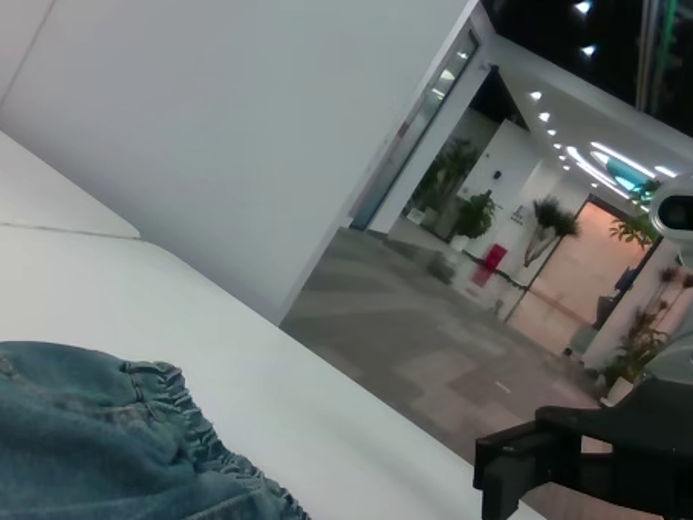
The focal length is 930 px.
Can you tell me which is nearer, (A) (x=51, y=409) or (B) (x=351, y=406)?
(A) (x=51, y=409)

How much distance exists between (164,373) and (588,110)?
5.47 meters

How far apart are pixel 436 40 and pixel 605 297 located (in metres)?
4.95

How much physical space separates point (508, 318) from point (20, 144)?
16.235 ft

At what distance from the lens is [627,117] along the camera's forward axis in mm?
5619

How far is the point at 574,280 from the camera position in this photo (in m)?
5.64

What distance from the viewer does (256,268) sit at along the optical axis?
3.136 feet

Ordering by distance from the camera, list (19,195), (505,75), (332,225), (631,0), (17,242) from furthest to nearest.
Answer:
(505,75) > (631,0) > (332,225) > (19,195) > (17,242)

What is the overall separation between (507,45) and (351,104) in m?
5.01

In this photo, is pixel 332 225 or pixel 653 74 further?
pixel 653 74

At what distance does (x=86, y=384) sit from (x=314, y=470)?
182mm

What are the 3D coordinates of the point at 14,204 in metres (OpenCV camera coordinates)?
(-0.271, -0.046, 0.749)

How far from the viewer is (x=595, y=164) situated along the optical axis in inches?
222.73

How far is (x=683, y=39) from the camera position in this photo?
4.88 meters

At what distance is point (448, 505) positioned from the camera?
0.66 m

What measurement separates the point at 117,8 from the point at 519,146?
4.92 meters

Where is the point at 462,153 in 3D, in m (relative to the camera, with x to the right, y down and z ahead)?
(0.707, -0.651, 5.779)

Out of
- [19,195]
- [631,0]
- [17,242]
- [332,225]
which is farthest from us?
[631,0]

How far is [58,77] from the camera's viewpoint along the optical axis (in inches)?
39.35

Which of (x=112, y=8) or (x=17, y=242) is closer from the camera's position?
(x=17, y=242)

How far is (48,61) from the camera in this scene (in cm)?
100.2

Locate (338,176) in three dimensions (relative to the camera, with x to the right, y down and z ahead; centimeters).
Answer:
(-0.8, -8.4, 94.0)

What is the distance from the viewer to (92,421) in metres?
0.42
